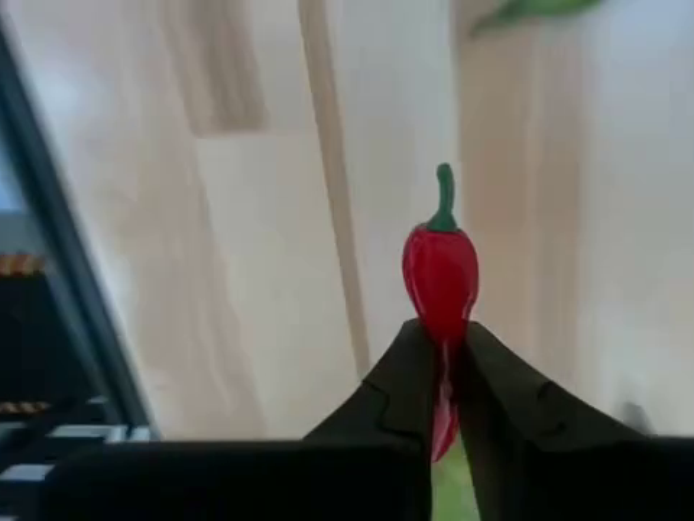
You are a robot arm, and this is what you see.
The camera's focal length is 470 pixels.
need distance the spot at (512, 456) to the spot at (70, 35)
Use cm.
17.2 centimetres

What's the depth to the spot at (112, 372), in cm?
20.8 centimetres

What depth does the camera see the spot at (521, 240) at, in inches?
5.6 inches

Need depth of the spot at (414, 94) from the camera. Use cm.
13.5 centimetres

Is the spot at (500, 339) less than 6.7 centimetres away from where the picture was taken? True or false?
false

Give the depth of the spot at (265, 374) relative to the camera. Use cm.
18.8 centimetres

